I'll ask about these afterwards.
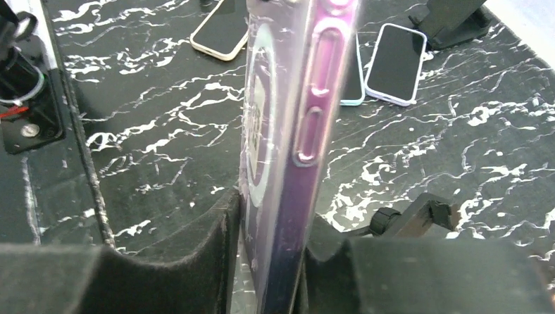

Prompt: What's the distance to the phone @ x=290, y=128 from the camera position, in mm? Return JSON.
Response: {"estimate_mm": 60}

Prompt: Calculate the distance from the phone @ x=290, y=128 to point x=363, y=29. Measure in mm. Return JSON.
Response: {"estimate_mm": 521}

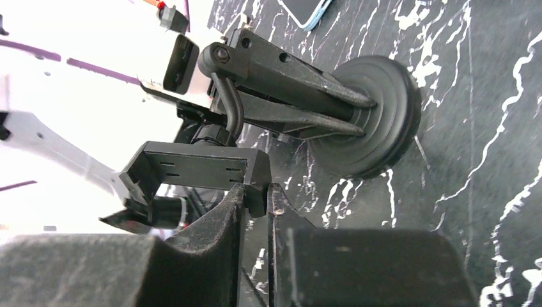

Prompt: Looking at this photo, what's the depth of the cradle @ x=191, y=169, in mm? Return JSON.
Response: {"estimate_mm": 151}

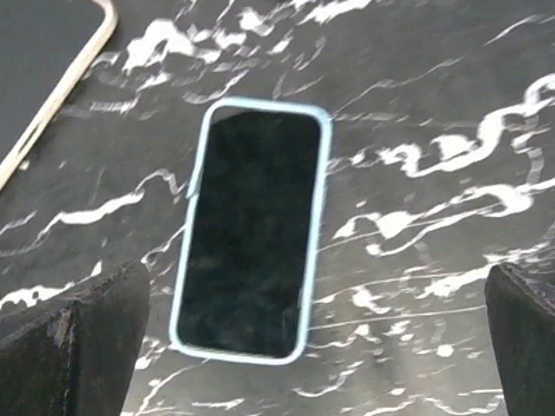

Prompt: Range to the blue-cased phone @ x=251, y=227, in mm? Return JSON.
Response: {"estimate_mm": 354}

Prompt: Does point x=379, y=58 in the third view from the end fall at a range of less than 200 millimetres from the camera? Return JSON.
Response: {"estimate": false}

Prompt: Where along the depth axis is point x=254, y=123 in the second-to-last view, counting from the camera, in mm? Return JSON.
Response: {"estimate_mm": 251}

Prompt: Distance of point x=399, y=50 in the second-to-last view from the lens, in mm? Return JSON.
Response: {"estimate_mm": 233}

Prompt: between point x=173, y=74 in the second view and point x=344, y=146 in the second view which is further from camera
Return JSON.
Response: {"estimate": "point x=344, y=146 in the second view"}

